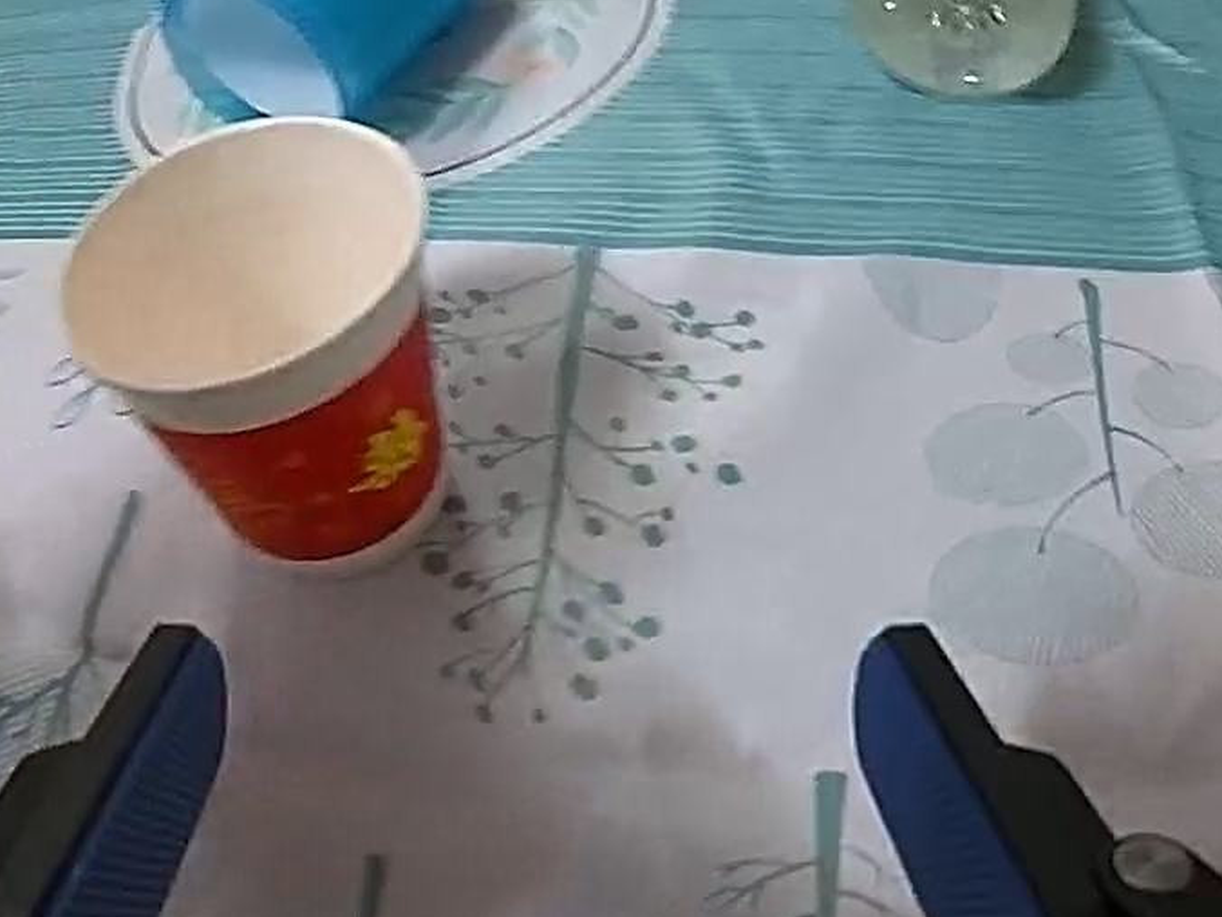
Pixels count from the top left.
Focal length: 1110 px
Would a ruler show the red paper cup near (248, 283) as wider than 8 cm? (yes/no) No.
